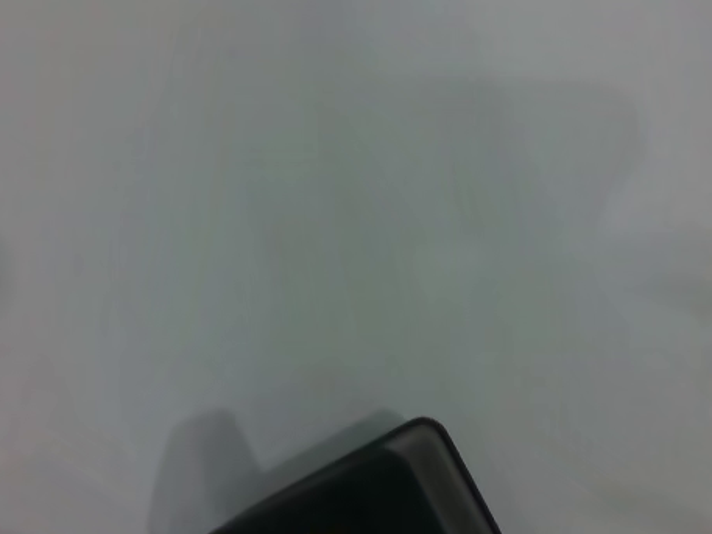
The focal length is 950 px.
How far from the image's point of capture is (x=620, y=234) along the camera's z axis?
321mm

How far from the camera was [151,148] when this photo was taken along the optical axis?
0.28 m

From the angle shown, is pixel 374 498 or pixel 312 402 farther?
pixel 312 402

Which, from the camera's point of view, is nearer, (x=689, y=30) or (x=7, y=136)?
(x=7, y=136)

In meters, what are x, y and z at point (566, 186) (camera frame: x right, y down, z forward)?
(0.070, -0.027, 0.320)

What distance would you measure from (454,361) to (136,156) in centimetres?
11.2

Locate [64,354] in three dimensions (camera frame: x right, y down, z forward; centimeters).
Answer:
(-7.8, 2.3, 25.1)

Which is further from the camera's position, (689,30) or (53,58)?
(689,30)

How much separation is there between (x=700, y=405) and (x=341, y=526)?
5.51 inches

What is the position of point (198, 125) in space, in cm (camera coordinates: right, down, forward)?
(-4.7, -4.2, 28.4)

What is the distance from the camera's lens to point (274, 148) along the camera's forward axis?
0.29m

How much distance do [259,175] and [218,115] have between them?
0.02 meters

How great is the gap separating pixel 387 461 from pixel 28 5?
169 millimetres

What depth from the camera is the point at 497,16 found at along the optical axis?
33.2 centimetres

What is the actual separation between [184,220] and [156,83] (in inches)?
1.71

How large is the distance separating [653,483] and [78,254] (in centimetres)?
18.6

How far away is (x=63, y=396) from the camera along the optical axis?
24.8 cm

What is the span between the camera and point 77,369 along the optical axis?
251 millimetres

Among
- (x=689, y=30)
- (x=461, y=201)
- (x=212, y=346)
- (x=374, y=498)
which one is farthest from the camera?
(x=689, y=30)

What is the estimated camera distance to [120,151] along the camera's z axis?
274 mm

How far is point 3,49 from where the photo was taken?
0.895 feet

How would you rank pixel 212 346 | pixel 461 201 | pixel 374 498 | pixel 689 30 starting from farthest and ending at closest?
pixel 689 30 > pixel 461 201 > pixel 212 346 > pixel 374 498

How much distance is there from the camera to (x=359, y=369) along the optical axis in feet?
0.91
